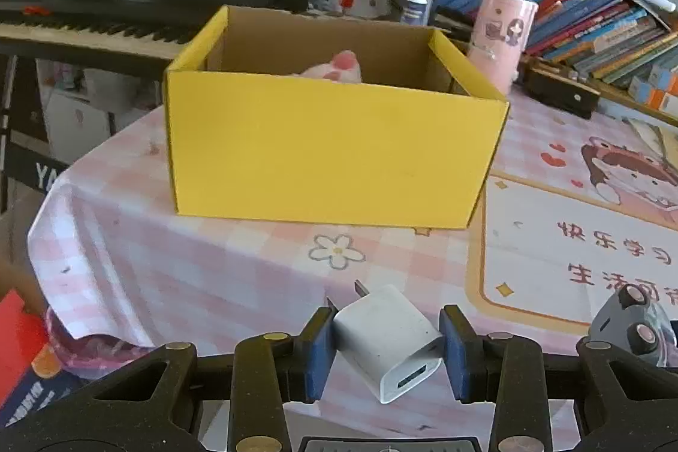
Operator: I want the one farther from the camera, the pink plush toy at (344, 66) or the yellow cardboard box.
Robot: the pink plush toy
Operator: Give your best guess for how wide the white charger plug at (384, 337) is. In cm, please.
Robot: 2.8 centimeters
